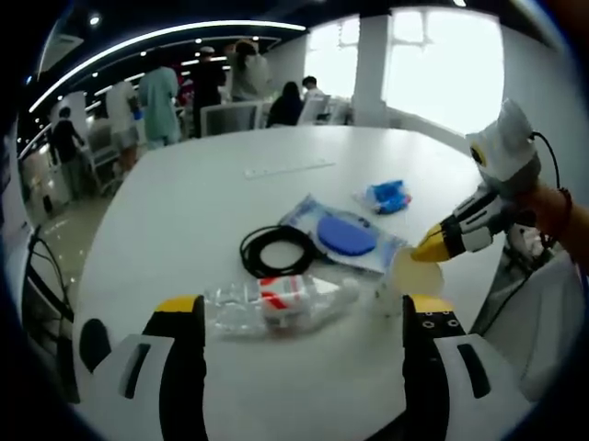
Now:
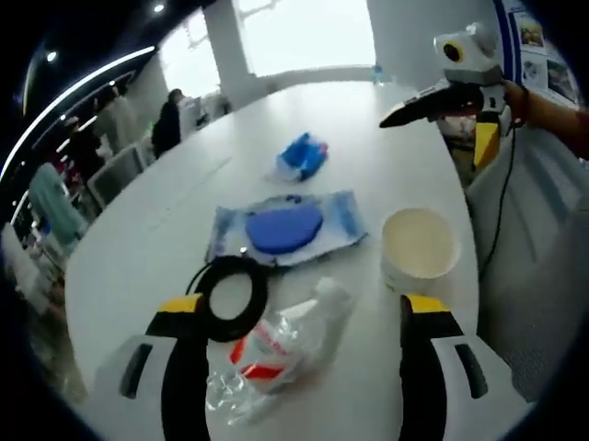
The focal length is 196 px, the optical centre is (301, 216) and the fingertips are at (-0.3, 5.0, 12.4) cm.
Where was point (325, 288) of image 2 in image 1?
[349, 284]
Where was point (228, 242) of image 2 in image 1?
[302, 221]
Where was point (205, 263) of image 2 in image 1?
[277, 224]
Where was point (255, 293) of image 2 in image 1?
[300, 262]
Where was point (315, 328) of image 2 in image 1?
[325, 300]
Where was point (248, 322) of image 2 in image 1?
[285, 274]
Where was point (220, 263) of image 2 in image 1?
[287, 230]
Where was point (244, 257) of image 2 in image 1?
[307, 237]
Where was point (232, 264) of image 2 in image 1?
[295, 236]
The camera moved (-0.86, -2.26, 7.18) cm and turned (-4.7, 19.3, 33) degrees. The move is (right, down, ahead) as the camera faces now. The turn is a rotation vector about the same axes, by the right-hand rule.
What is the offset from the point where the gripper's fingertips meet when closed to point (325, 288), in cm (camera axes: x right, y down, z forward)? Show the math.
In image 1: (349, 284)
Lens distortion: small
With the camera's turn undone = (349, 284) rotated by (4.7, -19.3, -33) degrees = (308, 248)
Parallax in y = 248 - 288 = -40 px
Pixels from centre = 248 - 216 = 32 px
Depth = (focal length · move down - pixels from centre · move ahead) / parallax = (196 · (-2.26) - 32 · 7.18) / (-40) = (-442.96 - 229.76) / (-40) = -672.72 / (-40) = 16.8 cm
Right of the camera ≈ 2.1 cm
Down from the camera ≈ 6.6 cm
From the fingertips = (right, down, depth) - fingertips = (2.1, 6.6, 16.8) - (-0.3, 5.0, 12.4) = (2.4, 1.6, 4.4) cm
Would closing now pinch that exact spot? no
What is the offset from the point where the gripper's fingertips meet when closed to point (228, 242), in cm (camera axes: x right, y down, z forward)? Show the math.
In image 1: (302, 221)
Lens distortion: small
With the camera's turn undone = (302, 221) rotated by (4.7, -19.3, -33) degrees = (235, 223)
Parallax in y = 223 - 242 = -19 px
Pixels from centre = 223 - 216 = 7 px
Depth = (focal length · move down - pixels from centre · move ahead) / parallax = (196 · (-2.26) - 7 · 7.18) / (-19) = (-442.96 - 50.26) / (-19) = -493.22 / (-19) = 26.0 cm
Right of the camera ≈ -10.3 cm
Down from the camera ≈ 3.7 cm
From the fingertips = (right, down, depth) - fingertips = (-10.3, 3.7, 26.0) - (-0.3, 5.0, 12.4) = (-10.0, -1.3, 13.6) cm
Would closing now pinch that exact spot? no
